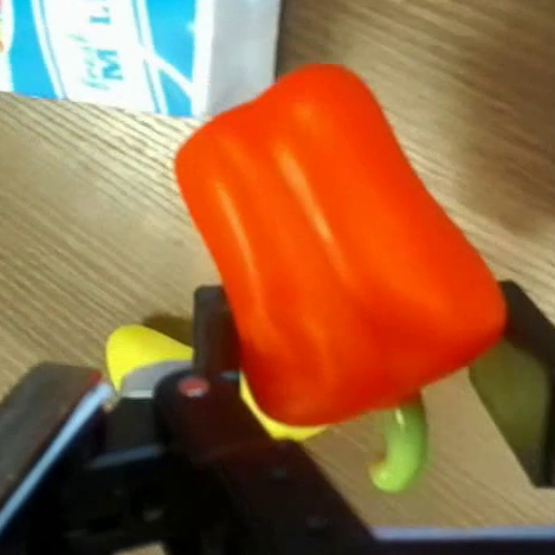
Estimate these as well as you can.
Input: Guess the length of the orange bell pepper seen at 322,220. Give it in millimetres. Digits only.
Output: 57
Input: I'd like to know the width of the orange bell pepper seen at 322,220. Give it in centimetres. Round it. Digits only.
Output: 4
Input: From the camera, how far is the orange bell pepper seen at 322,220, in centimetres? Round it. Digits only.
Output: 14
